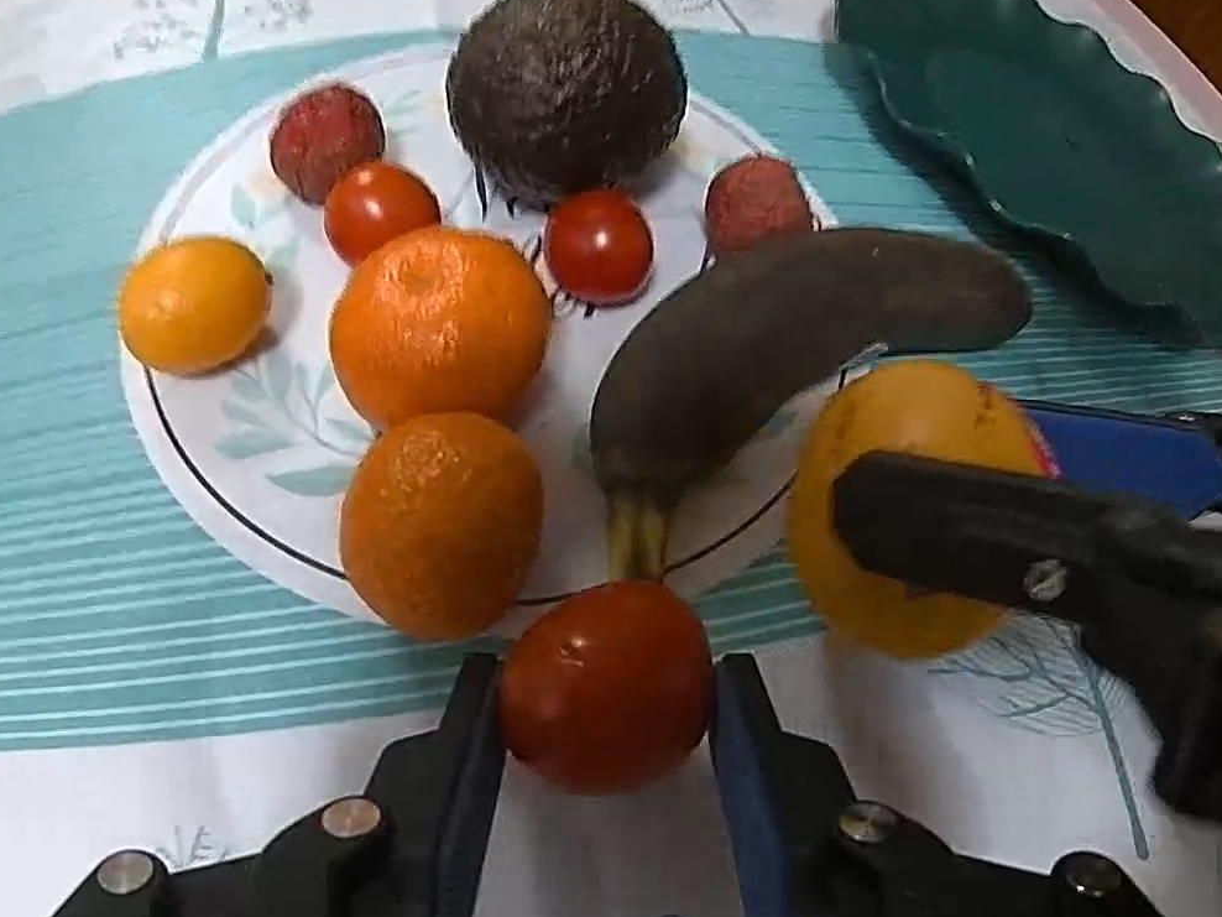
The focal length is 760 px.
depth check: moving the avocado to the red tomato at [605, 684], does it go closer to the camera or farther from it?

Closer.

For a robot that picked up the white plate at [256, 437], which way would it carry it to reach the red tomato at [605, 684], left or right in the frame?

Right.

The small yellow citrus stays where it is. Does the dark banana need to be moved left or right to reach it?

Left.

Taking the avocado as the fixed target, in which direction, right or left, must the small yellow citrus travel within the frame?

Right.

The red tomato at [605, 684] won't move. To reach it, does the white plate at [256, 437] go up or down in the image?

Down.

